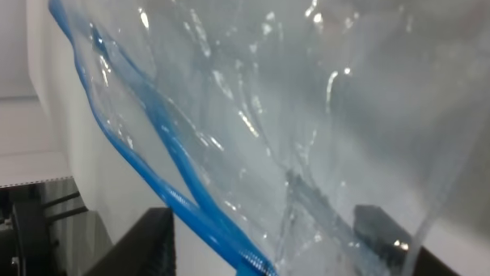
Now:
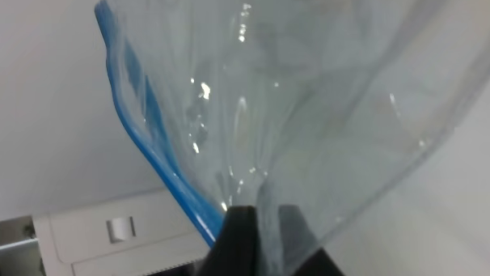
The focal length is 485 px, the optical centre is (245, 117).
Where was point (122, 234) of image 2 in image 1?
out of view
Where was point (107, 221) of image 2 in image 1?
out of view
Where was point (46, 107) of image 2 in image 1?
out of view
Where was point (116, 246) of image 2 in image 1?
out of view
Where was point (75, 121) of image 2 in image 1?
out of view
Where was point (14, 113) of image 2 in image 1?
out of view
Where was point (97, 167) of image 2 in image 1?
out of view
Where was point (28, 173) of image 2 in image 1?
out of view
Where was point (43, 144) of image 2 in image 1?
out of view
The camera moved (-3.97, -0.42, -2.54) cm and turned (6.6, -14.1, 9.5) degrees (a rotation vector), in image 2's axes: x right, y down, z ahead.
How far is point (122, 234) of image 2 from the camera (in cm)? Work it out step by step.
Same point in image 1: out of view, so can't triangulate
Estimated depth ~ 130.1 cm
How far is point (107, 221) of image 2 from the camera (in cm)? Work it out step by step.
Same point in image 1: out of view, so can't triangulate
Estimated depth ~ 128.2 cm
